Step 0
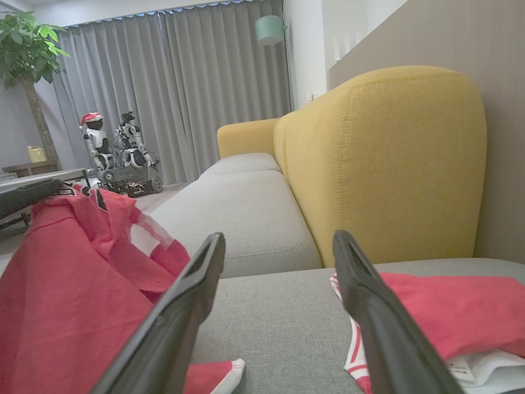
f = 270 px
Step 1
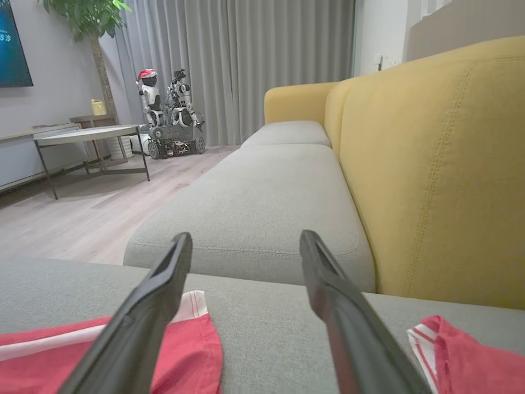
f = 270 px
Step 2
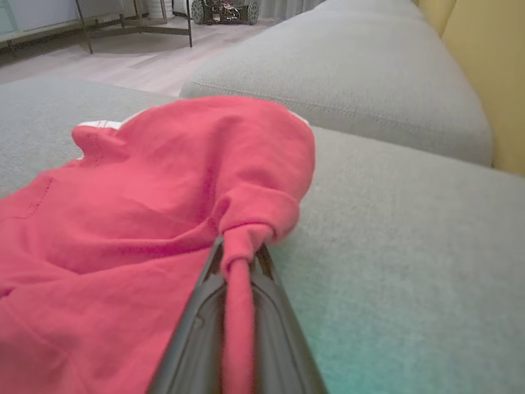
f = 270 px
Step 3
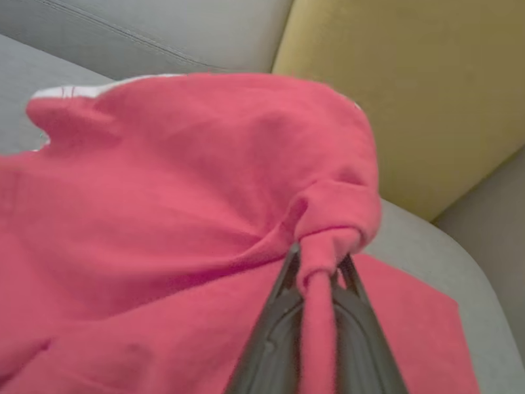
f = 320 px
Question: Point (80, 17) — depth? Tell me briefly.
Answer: Looks like 40.5 cm.

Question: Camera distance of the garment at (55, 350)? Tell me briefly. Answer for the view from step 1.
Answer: 22.8 cm.

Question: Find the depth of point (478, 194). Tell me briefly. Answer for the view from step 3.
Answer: About 42.8 cm from the camera.

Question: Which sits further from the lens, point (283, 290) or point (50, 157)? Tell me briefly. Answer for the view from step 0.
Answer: point (50, 157)

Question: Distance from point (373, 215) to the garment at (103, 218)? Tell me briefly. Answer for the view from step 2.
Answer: Best guess: 15.5 cm.

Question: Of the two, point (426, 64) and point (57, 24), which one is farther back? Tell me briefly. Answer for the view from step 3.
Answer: point (57, 24)

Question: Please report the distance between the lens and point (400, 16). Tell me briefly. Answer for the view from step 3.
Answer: I'd say 28.2 cm.

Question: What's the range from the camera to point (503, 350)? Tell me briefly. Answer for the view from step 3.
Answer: 25.0 cm or so.

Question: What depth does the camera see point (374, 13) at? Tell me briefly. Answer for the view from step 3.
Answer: I'd say 29.1 cm.

